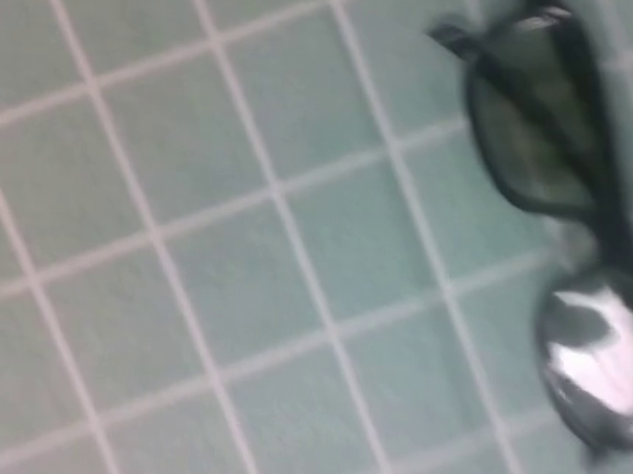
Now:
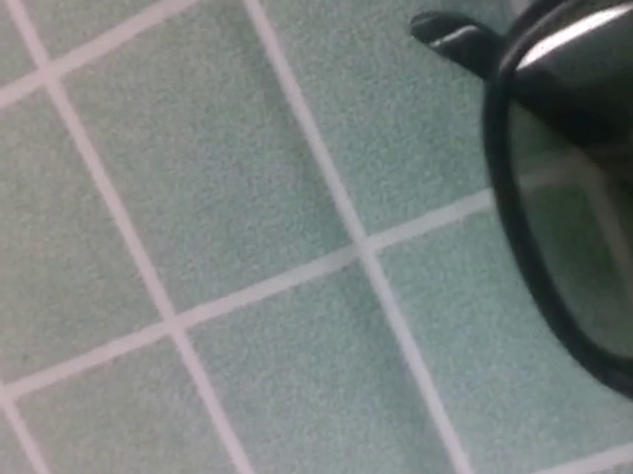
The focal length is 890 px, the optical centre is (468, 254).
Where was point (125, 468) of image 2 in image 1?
[235, 281]
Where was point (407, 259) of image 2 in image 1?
[416, 155]
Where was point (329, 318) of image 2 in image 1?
[370, 188]
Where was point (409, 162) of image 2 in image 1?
[421, 102]
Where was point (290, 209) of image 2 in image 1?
[352, 126]
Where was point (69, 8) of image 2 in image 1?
[231, 7]
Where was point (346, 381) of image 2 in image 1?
[377, 225]
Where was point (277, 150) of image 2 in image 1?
[347, 93]
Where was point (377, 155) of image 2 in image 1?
[403, 97]
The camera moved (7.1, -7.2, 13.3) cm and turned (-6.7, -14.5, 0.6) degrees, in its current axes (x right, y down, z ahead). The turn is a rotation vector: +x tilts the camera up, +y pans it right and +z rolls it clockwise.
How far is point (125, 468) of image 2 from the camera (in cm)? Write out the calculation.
Match in image 1: (235, 281)
Lens distortion: small
Without the rotation = (235, 281) rotated by (6.7, 14.5, -0.6) degrees = (465, 178)
Parallax in x = 465 - 125 = 340 px
Pixels from centre = 465 - 468 = -3 px
Depth = (focal length * move right - pixels from centre * move ahead) / parallax = (890 * 7.1 - (-3) * 13.3) / 340 = (6319 - (-39.9)) / 340 = 6358.9 / 340 = 18.7 cm
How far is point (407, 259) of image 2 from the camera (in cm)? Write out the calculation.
Match in image 1: (416, 155)
Lens distortion: small
Without the rotation = (416, 155) rotated by (6.7, 14.5, -0.6) degrees = (643, 44)
Parallax in x = 643 - 407 = 236 px
Pixels from centre = 643 - 468 = 175 px
Depth = (focal length * move right - pixels from centre * move ahead) / parallax = (890 * 7.1 - 175 * 13.3) / 236 = (6319 - 2327.5) / 236 = 3991.5 / 236 = 16.9 cm
